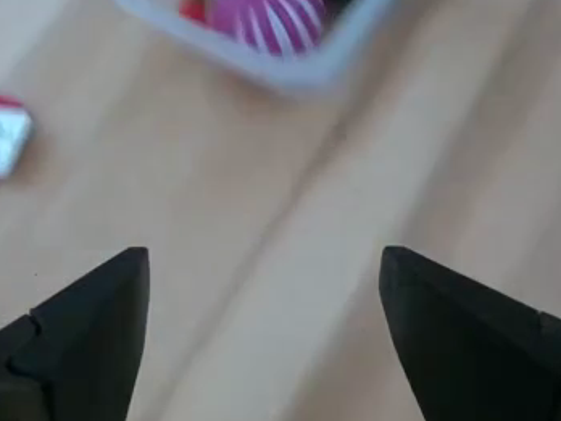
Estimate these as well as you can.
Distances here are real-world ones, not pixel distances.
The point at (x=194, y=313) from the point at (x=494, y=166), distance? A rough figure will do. 142 millimetres
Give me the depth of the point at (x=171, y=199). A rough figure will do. 245 millimetres
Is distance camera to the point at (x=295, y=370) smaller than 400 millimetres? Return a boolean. true
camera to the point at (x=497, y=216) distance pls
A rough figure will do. 223 millimetres
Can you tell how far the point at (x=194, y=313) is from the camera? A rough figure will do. 226 millimetres
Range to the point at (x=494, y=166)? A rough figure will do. 230 millimetres
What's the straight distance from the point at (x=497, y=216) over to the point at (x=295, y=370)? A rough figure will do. 103 millimetres
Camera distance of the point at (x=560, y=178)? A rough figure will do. 224 millimetres
